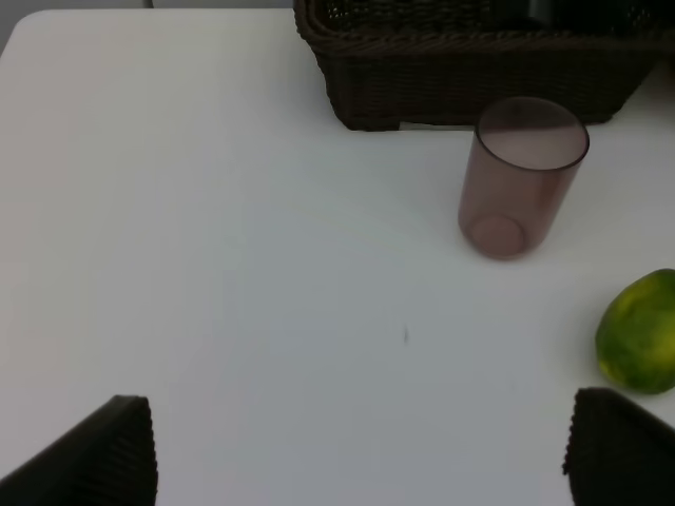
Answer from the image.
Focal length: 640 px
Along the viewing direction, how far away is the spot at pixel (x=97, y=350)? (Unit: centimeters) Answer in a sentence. The spot at pixel (x=97, y=350) sits 39 cm from the camera.
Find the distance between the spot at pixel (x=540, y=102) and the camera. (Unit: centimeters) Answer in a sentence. The camera is separated from the spot at pixel (x=540, y=102) by 39 cm.
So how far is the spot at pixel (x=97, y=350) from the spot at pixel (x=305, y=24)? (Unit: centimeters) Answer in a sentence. The real-world distance between the spot at pixel (x=97, y=350) and the spot at pixel (x=305, y=24) is approximately 26 cm.
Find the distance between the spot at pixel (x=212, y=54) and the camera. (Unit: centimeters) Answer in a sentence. The z-distance from the camera to the spot at pixel (x=212, y=54) is 59 cm.
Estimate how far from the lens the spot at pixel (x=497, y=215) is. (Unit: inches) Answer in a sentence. The spot at pixel (x=497, y=215) sits 16 in from the camera.
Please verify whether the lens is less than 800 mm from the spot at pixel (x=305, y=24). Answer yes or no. yes
